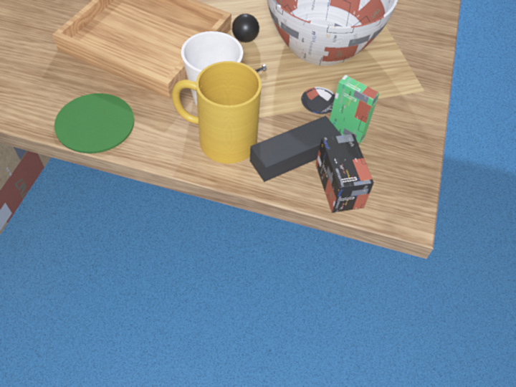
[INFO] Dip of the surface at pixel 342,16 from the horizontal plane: 56 degrees
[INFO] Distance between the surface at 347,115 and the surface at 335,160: 8.8 cm
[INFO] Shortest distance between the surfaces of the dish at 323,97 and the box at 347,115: 1.2 cm
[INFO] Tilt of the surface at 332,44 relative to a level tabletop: 76 degrees
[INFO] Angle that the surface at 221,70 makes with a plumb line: 0 degrees
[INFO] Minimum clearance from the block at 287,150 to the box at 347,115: 0.8 cm
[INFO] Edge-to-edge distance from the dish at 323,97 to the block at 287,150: 2.4 cm
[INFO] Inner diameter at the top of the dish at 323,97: 4.8 cm
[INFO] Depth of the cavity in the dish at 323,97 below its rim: 0.7 cm
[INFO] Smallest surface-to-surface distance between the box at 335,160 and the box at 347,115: 3.1 cm
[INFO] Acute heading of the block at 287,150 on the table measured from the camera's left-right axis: 29 degrees
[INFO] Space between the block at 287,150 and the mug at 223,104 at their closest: 0.6 cm
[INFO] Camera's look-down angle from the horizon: 56 degrees
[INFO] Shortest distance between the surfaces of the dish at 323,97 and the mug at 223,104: 8.0 cm
